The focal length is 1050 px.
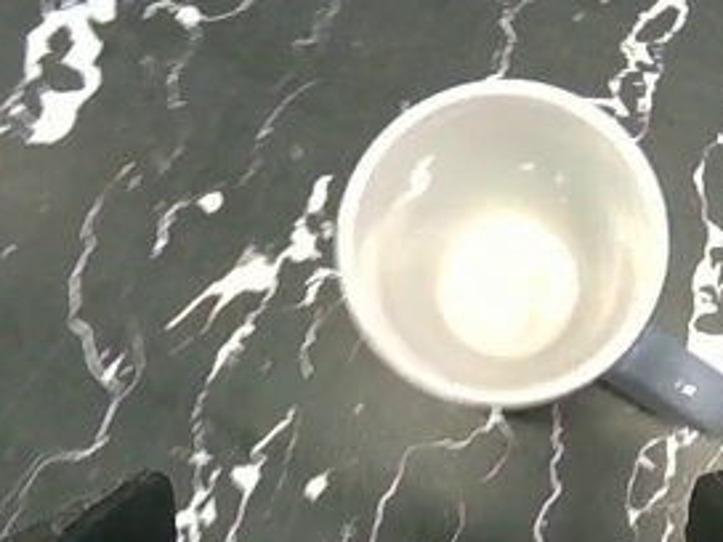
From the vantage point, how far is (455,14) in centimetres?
31.9

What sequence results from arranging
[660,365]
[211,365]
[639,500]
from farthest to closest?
[211,365], [639,500], [660,365]

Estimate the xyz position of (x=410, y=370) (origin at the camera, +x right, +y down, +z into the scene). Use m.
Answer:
(0.011, 0.021, 0.217)

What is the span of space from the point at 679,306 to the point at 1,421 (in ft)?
0.67

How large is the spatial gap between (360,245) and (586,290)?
0.184 ft

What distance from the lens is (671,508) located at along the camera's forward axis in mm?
286

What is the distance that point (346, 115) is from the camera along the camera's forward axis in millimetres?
320

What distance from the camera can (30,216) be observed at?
0.33 metres

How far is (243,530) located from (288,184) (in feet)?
0.34

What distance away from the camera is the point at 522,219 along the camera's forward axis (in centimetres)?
28.0

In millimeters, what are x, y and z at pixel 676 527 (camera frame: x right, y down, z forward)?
(90, 73, 285)

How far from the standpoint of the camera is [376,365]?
30.7 cm

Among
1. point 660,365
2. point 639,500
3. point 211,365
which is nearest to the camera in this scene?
point 660,365

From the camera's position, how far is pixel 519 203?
254mm

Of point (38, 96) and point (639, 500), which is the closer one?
point (639, 500)

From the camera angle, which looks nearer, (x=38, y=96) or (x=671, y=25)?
(x=671, y=25)

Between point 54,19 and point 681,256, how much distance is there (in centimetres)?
20.3

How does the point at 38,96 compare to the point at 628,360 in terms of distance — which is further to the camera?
the point at 38,96

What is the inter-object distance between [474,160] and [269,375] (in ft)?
0.36

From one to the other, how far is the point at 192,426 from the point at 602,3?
17.4cm

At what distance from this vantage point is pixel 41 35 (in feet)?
1.12

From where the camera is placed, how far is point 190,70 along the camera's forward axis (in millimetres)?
331

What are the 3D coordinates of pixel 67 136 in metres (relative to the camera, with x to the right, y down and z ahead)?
(-0.088, -0.040, 0.334)
